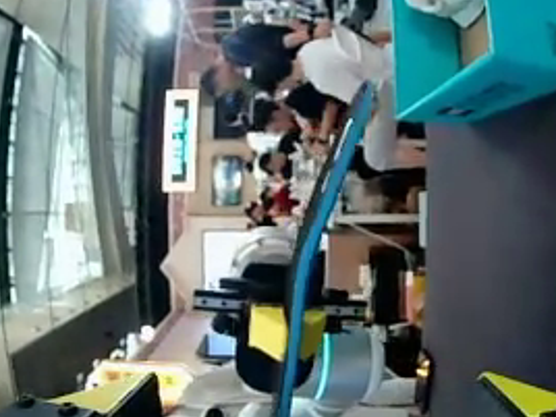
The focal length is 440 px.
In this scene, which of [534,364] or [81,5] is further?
[81,5]

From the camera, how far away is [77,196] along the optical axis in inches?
258.44

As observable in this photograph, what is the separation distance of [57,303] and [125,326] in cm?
145.8

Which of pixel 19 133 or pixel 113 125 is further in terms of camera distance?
pixel 113 125

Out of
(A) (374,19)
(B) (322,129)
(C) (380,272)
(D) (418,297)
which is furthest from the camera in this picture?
(A) (374,19)

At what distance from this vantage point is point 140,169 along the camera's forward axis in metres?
7.344

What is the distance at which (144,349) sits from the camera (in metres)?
6.218

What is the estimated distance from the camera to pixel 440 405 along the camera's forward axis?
0.856 m

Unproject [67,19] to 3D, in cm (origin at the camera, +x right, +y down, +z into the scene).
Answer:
(-320.8, -282.1, 558.7)

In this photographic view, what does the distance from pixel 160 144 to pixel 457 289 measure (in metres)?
7.004

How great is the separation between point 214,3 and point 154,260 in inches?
174.46

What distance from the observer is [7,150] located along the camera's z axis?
524.5 centimetres

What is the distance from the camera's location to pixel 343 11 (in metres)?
4.571

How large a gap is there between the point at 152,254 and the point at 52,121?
2882 mm

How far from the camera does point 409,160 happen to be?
2498mm

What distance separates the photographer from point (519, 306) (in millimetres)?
568

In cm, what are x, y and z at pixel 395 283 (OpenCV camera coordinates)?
(69.6, 44.6, 251.6)

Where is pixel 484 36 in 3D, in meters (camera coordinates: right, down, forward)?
(0.345, -0.298, 0.644)

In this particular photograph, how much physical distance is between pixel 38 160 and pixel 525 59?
667.0 centimetres

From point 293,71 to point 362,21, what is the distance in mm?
2511

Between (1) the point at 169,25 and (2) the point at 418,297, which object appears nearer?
(2) the point at 418,297

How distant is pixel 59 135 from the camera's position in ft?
20.255

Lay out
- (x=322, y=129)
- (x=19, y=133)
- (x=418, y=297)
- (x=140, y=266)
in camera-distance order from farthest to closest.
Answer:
(x=140, y=266)
(x=19, y=133)
(x=322, y=129)
(x=418, y=297)
